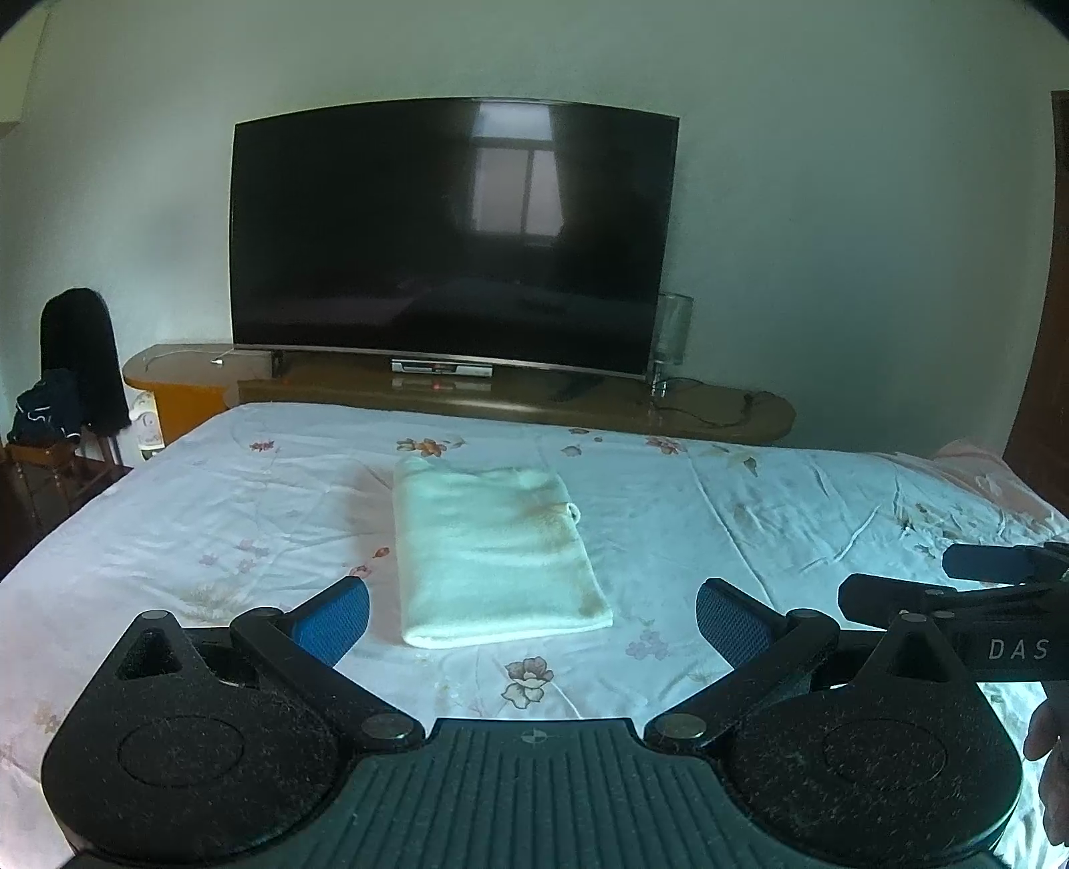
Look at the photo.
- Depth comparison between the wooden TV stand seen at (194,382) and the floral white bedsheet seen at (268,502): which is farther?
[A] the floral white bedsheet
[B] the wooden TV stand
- B
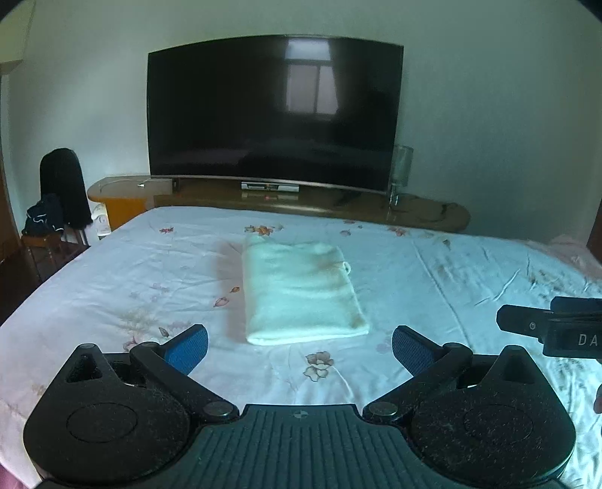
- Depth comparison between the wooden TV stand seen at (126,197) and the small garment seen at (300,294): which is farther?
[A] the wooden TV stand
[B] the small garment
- A
